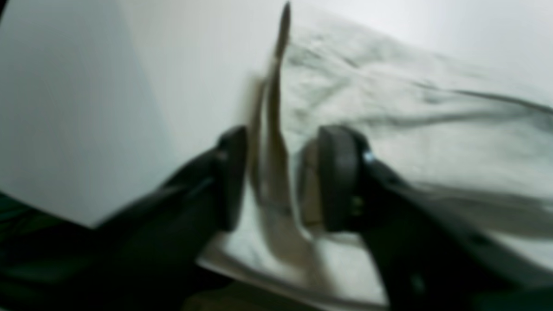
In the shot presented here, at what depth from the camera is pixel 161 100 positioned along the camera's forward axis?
0.478 feet

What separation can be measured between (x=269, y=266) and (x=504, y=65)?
0.552 feet

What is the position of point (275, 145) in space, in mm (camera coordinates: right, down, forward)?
(-1, -5, 129)

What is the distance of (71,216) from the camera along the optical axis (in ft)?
0.489

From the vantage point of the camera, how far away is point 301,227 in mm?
127

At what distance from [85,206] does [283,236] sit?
11.6 centimetres

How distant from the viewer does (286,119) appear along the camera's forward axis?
0.126 meters

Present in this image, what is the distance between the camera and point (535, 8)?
0.437ft

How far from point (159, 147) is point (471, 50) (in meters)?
0.183

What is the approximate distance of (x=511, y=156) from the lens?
4.84 inches

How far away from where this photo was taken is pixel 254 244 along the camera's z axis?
0.428 feet

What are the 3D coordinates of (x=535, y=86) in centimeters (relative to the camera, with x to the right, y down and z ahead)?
(14.1, -3.8, 13.0)

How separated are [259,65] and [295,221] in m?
0.087

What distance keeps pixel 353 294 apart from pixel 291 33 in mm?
136

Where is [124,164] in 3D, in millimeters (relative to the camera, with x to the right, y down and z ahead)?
(-86, 5, 147)

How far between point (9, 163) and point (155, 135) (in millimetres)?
89

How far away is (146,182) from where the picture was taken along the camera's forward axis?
0.147m

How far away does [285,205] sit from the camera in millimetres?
129
